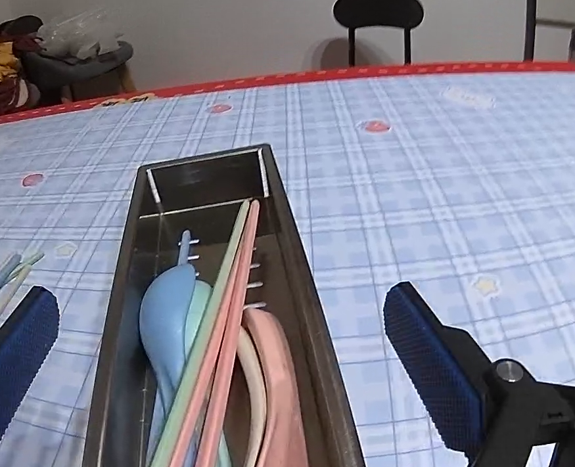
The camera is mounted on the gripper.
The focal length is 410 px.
For my depth test, please say which of the blue plaid tablecloth near (483, 208) and the green chopstick near (184, 399) is the farther object. Answer in a sentence. -> For the blue plaid tablecloth near (483, 208) versus the green chopstick near (184, 399), the deeper object is the blue plaid tablecloth.
Which is farther away in this picture, point (288, 66) or point (380, 289)? Answer in a sentence. -> Between point (288, 66) and point (380, 289), the more distant from the lens is point (288, 66).
How far apart are the blue plaid tablecloth near (483, 208) and point (288, 66) in real space, point to point, in centimetres? Answer in a sentence. -> The distance separating the blue plaid tablecloth near (483, 208) and point (288, 66) is roughly 106.3 centimeters.
The metal utensil tray near (296, 255) or point (456, 437), which one's closer? Answer in a sentence. -> Looking at point (456, 437) and the metal utensil tray near (296, 255), what sits nearer the lens is point (456, 437).
Distance of point (454, 71) from the lens, in centimetres? Answer in a sentence. -> The z-distance from the camera to point (454, 71) is 47.7 centimeters.
Of point (219, 161) and point (106, 100), which lies nearer to the camera? Answer in a sentence. -> Between point (219, 161) and point (106, 100), the lens is nearest to point (219, 161).
Find the distance between point (163, 84) and the camera. (Unit: centimetres) Answer in a sentence. -> Along the camera's viewing axis, point (163, 84) is 120.7 centimeters out.
